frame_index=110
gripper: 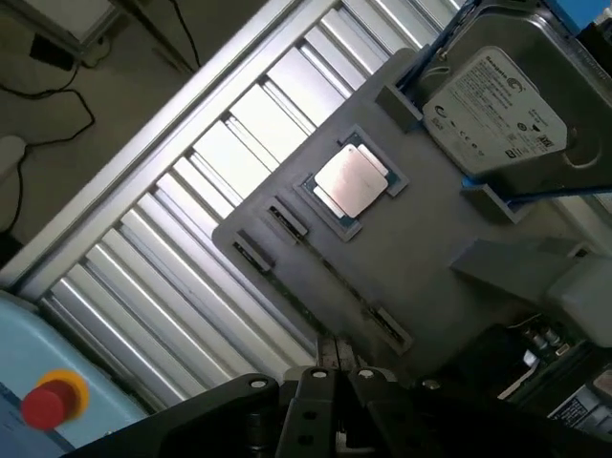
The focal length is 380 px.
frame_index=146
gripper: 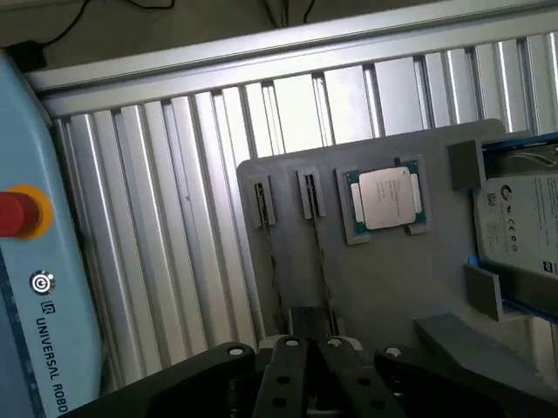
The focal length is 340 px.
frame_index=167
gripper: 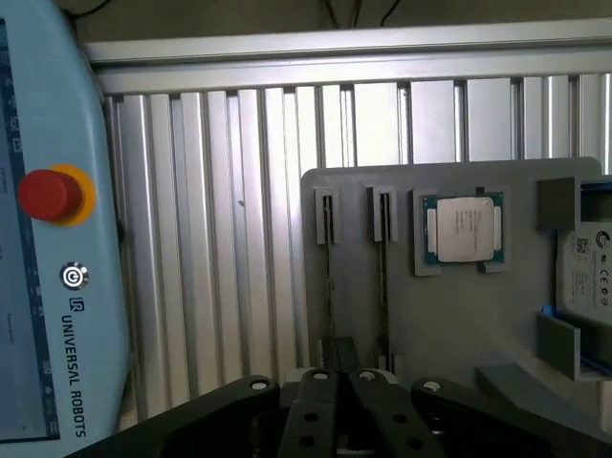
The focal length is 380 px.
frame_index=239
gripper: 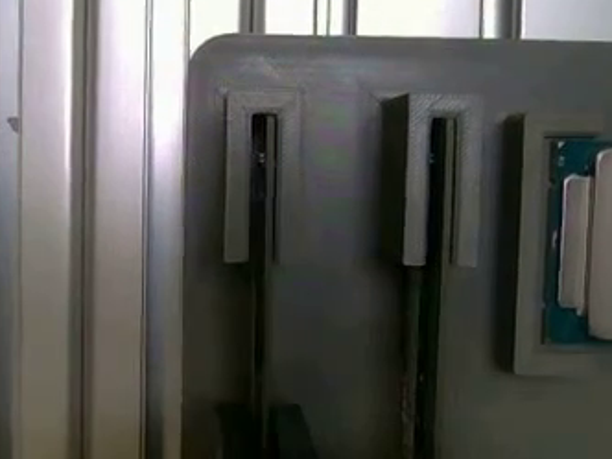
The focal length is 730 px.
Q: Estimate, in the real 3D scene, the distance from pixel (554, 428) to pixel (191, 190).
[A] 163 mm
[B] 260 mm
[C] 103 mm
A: C
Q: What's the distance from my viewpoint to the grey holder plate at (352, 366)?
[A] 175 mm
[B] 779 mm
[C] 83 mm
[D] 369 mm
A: A
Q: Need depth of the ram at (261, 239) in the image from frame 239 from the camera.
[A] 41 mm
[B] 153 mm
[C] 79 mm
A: B
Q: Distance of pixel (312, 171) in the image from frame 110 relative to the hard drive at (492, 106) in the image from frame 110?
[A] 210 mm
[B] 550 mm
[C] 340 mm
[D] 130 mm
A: D
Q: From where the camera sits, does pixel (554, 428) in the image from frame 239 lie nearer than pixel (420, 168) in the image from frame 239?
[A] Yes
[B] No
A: B
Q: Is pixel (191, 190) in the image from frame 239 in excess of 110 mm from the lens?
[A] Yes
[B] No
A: A
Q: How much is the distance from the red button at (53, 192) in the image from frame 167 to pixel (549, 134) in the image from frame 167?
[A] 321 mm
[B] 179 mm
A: A
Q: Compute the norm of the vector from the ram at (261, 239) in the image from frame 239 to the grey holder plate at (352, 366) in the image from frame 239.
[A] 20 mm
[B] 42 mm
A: B
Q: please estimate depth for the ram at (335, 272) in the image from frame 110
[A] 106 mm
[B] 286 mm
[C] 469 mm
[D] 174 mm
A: B
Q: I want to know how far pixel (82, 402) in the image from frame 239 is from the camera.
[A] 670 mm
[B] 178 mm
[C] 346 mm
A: B
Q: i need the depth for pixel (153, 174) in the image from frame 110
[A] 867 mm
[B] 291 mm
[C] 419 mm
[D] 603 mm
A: B
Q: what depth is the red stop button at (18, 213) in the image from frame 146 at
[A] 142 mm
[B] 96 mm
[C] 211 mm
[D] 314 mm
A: C
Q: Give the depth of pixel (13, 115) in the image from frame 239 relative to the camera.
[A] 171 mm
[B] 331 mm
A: A
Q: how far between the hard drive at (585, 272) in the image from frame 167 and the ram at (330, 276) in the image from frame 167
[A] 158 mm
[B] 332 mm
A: A
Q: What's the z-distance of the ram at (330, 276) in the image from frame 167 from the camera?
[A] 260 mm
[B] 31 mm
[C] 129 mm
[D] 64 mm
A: A
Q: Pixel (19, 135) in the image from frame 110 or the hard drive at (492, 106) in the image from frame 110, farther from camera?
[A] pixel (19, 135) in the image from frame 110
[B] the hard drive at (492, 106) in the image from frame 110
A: A
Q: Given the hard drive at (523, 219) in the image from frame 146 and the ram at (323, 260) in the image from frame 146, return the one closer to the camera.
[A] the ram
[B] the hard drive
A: B
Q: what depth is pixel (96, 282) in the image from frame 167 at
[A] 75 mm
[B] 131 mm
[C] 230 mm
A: C
